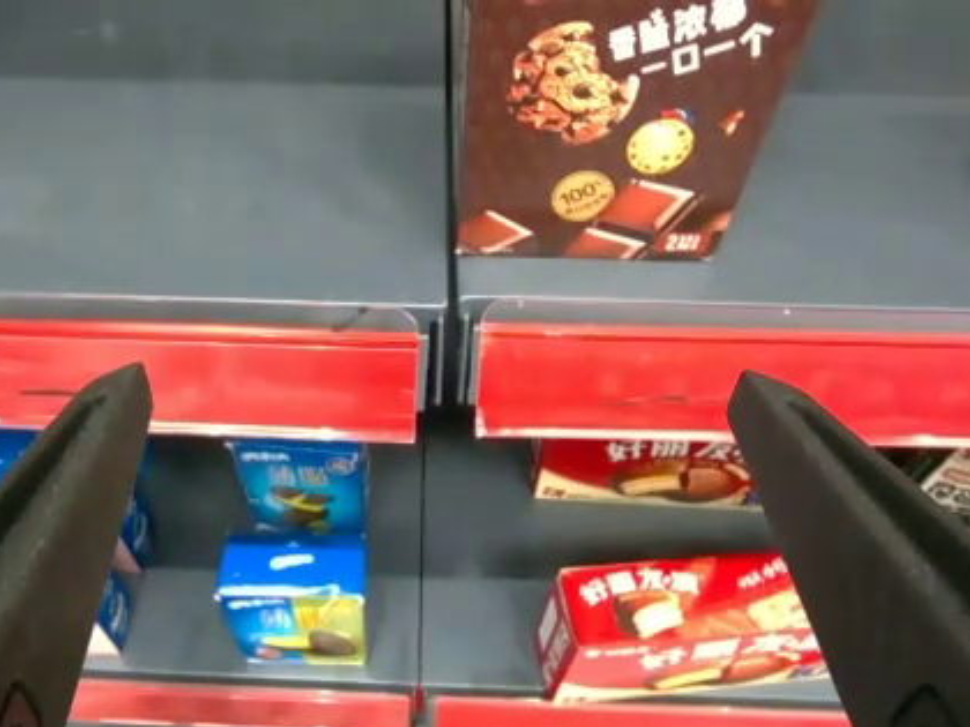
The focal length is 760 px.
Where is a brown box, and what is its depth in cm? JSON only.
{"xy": [627, 116], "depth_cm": 22.4}
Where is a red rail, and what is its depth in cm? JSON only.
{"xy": [38, 370], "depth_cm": 26.3}
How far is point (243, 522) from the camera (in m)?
0.68
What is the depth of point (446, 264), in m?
0.27
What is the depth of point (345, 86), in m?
0.34
